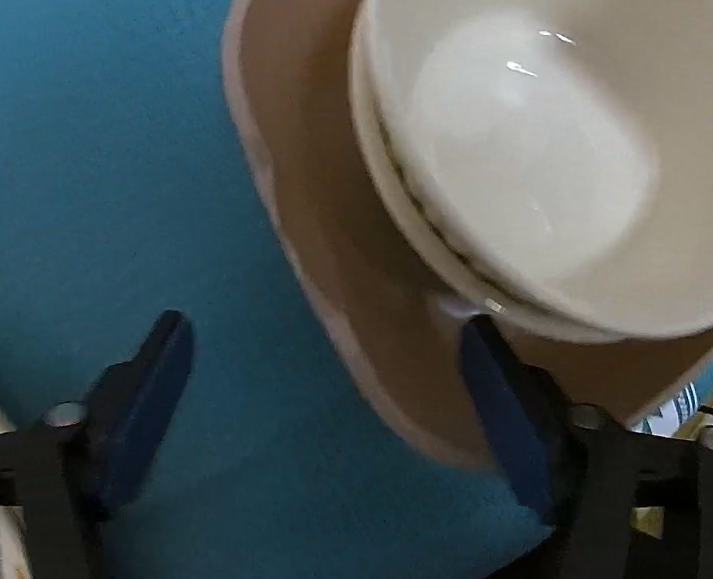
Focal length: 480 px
Query: Please report the distance between the lens and pixel (180, 62).
Result: 14.9 centimeters
Query: Between pixel (73, 453) and pixel (119, 136), how far is it?
Result: 11.9 centimeters
Query: For this image, is pixel (378, 577) less than 7.1 centimeters away from the camera?
Result: No
Query: What distance is pixel (122, 554) from the camera at?
Result: 14.2 centimeters
Query: How far apart are pixel (180, 62) and pixel (122, 554) in real space, point to point?
Result: 18.4 centimeters
